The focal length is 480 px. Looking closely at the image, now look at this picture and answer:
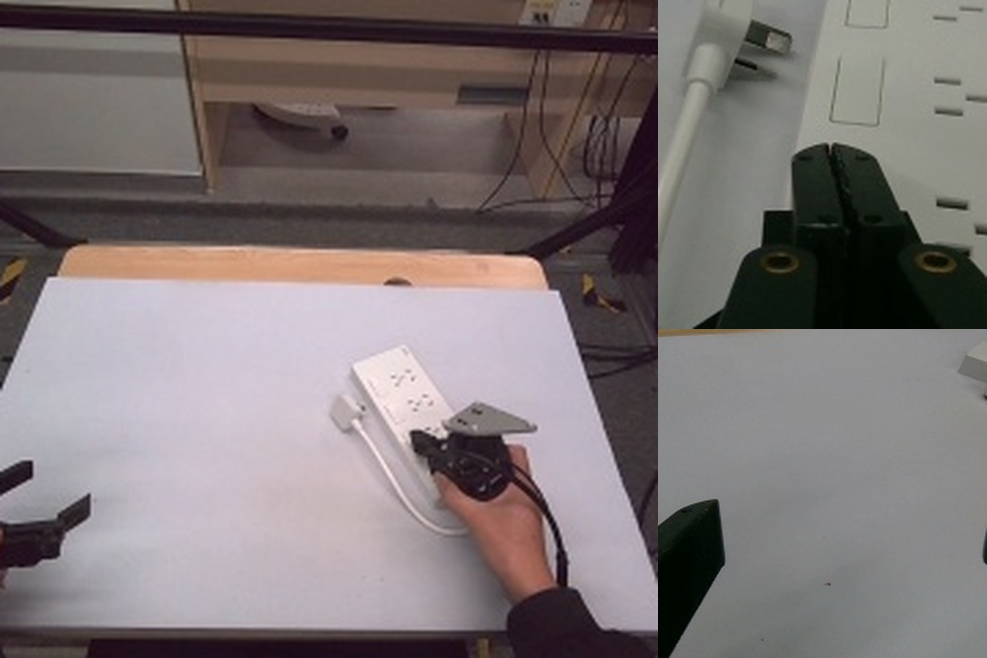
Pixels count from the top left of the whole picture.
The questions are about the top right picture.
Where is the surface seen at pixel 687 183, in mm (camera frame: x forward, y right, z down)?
(153, -44, 6)

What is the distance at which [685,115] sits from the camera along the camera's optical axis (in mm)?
140

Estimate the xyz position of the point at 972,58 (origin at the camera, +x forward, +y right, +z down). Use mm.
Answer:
(152, 47, -33)

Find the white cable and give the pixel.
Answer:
(661, 203)

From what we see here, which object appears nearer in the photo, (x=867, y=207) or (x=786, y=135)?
(x=867, y=207)

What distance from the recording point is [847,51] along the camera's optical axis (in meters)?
0.153

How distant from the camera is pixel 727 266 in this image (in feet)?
0.445

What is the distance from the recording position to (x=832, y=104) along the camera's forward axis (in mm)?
140

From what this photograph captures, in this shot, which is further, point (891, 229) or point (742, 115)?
point (742, 115)

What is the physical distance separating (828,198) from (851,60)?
0.257 feet

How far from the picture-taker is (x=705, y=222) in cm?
14.4

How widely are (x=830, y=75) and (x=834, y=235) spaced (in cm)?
8.1

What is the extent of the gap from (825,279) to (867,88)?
0.079 m

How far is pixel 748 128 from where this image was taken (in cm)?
16.7

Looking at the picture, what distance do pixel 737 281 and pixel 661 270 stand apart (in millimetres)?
79

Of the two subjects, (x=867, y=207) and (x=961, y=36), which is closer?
(x=867, y=207)

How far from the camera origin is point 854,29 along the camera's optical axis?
160mm

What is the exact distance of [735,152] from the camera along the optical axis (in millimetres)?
160
